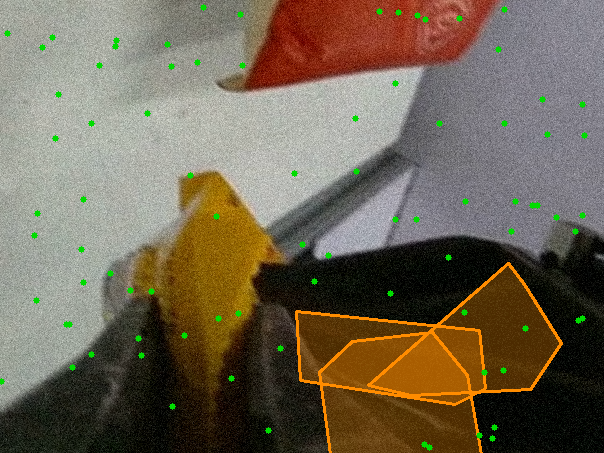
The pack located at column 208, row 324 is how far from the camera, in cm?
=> 12.2
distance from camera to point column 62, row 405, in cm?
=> 9.3
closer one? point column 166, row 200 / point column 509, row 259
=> point column 509, row 259
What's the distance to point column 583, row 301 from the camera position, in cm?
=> 17.2
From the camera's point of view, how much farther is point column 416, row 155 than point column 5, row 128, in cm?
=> 48.8
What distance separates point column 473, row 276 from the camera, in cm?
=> 19.9
